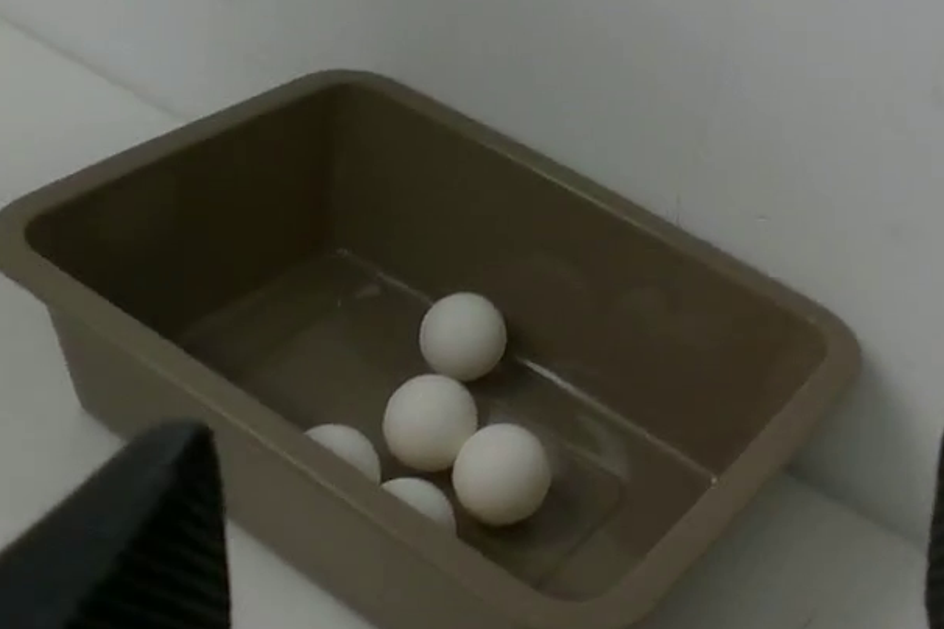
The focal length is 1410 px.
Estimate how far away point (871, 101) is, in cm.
58.2
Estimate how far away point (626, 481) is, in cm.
65.2
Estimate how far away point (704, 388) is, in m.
0.643
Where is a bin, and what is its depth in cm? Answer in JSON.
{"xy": [603, 285], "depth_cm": 65.7}
